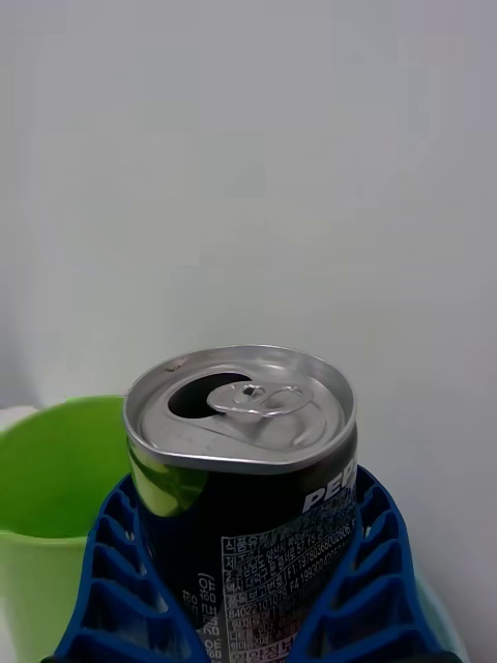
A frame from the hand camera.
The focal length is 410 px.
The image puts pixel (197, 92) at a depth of twenty-eight centimetres.
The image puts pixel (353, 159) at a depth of twenty-one centimetres.
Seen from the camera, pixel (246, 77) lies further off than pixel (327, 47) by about four centimetres.
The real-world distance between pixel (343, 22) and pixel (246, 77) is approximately seven centimetres.
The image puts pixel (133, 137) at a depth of thirty-four centimetres.
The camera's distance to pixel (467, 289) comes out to nineteen centimetres.
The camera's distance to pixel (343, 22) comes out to twenty centimetres.
